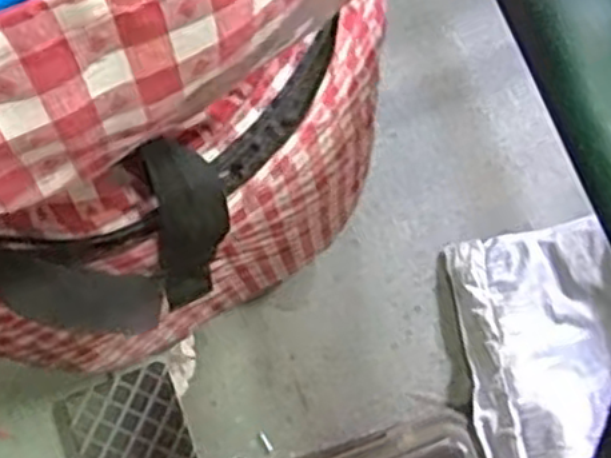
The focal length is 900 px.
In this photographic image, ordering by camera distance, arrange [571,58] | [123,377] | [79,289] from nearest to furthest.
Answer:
1. [79,289]
2. [571,58]
3. [123,377]

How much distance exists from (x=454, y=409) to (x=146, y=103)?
1059 millimetres

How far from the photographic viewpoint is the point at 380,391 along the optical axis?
121.8cm

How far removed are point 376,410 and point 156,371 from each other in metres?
0.309

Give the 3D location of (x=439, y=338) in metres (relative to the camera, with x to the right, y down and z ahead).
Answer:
(0.182, 0.149, 1.231)

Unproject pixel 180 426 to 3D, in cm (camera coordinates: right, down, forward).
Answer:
(-15.0, 23.8, 108.5)

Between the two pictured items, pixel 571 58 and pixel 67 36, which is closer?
pixel 67 36

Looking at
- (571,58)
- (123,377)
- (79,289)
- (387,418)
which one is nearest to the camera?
(79,289)

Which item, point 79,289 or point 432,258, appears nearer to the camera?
point 79,289

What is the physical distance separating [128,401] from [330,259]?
338mm

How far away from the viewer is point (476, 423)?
1178mm

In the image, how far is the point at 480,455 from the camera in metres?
1.159

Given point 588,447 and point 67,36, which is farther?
point 588,447

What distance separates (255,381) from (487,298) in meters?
0.332

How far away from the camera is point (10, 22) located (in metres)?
0.166

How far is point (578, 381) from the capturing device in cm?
117.6

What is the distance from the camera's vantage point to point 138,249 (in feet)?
1.358

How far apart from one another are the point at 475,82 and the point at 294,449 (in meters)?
0.573

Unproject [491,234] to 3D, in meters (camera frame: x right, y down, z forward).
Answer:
(0.254, 0.007, 1.236)

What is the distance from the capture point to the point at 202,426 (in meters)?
1.224

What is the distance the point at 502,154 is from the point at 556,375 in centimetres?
31.4

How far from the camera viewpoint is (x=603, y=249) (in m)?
1.204

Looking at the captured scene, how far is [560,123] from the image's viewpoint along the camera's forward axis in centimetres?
49.7
